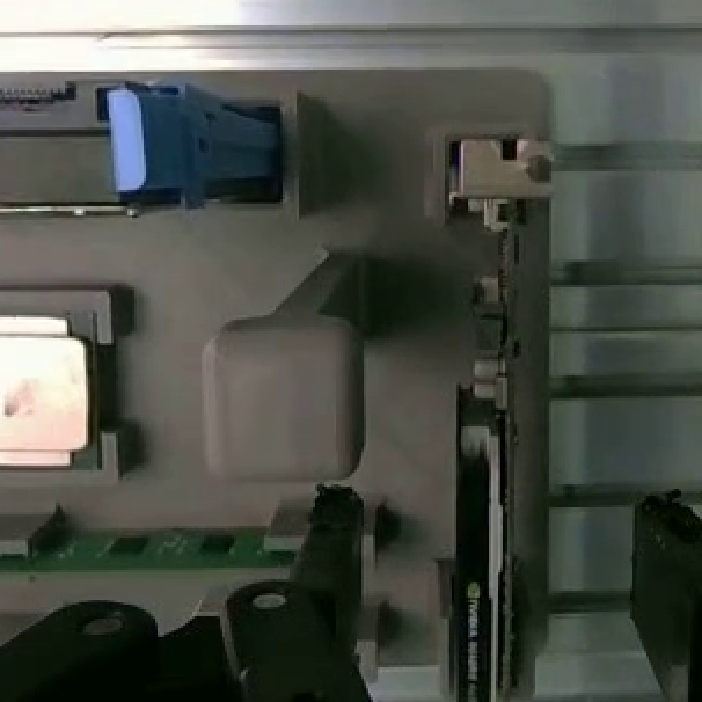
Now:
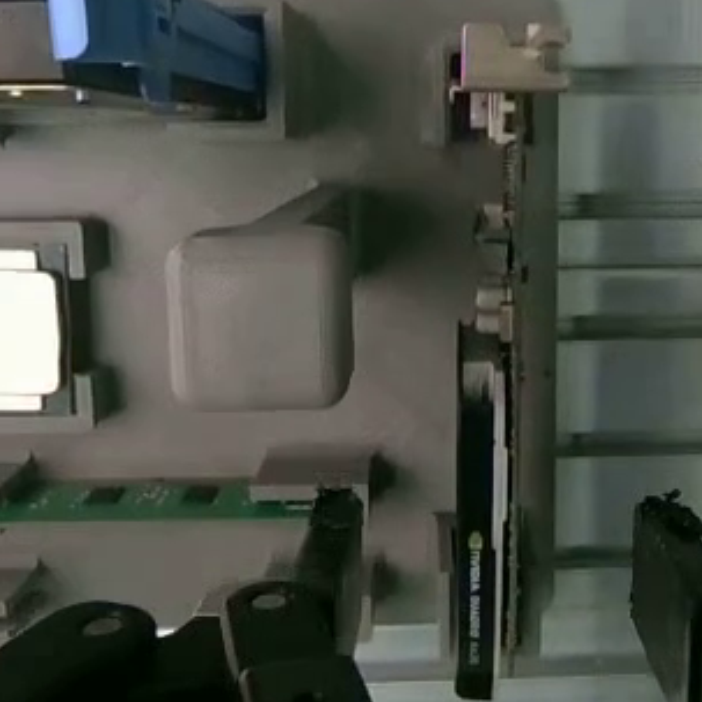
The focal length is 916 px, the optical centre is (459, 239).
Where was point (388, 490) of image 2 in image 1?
[392, 542]
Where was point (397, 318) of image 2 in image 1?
[401, 381]
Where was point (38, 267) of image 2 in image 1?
[69, 333]
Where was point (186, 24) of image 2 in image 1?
[219, 137]
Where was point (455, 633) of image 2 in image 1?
[454, 675]
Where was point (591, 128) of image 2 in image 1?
[582, 201]
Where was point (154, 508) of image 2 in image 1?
[174, 557]
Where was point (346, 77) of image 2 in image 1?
[354, 156]
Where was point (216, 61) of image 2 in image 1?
[241, 159]
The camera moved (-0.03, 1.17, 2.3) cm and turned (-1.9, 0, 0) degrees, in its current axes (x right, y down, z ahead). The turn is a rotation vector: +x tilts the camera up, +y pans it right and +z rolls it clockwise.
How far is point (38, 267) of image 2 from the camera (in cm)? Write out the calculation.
Same point in image 1: (69, 333)
Lens distortion: small
Corrected for the turn = (69, 333) rotated by (1.9, 0, 0) degrees = (70, 302)
Parallax in y = 302 - 267 = 35 px
Pixels from centre = 302 - 239 = 63 px
Depth = (focal length * move down - pixels from centre * move ahead) / parallax = (916 * 1.17 - 63 * 2.3) / 35 = (1071.72 - 144.9) / 35 = 926.82 / 35 = 26.5 cm
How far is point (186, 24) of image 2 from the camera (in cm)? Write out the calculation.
Same point in image 1: (219, 137)
Lens distortion: small
Corrected for the turn = (219, 137) rotated by (1.9, 0, 0) degrees = (218, 106)
Parallax in y = 106 - 24 = 82 px
Pixels from centre = 106 - 239 = -133 px
Depth = (focal length * move down - pixels from centre * move ahead) / parallax = (916 * 1.17 - (-133) * 2.3) / 82 = (1071.72 - (-305.9)) / 82 = 1377.62 / 82 = 16.8 cm
